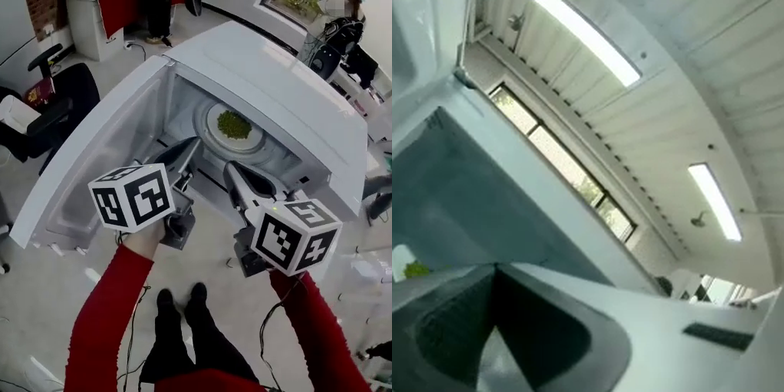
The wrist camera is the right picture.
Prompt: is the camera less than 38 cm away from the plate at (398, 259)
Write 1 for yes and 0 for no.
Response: 1

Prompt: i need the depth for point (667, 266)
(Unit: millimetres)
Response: About 4040 mm.

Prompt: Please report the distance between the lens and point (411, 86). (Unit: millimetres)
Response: About 79 mm.

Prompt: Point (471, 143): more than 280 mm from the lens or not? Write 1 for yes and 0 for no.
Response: 0

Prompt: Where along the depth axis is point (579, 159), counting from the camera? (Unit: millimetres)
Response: About 3191 mm.

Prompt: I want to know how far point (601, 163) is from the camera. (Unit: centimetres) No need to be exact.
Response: About 323 cm.

